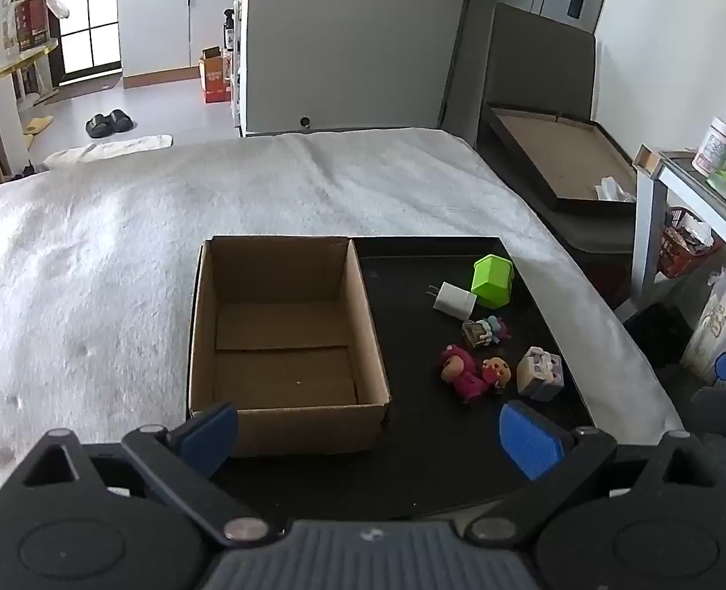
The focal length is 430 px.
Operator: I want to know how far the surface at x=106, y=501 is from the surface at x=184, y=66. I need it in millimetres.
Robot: 2829
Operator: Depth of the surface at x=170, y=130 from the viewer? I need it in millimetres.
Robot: 1726
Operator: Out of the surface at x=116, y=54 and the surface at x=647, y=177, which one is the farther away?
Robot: surface at x=116, y=54
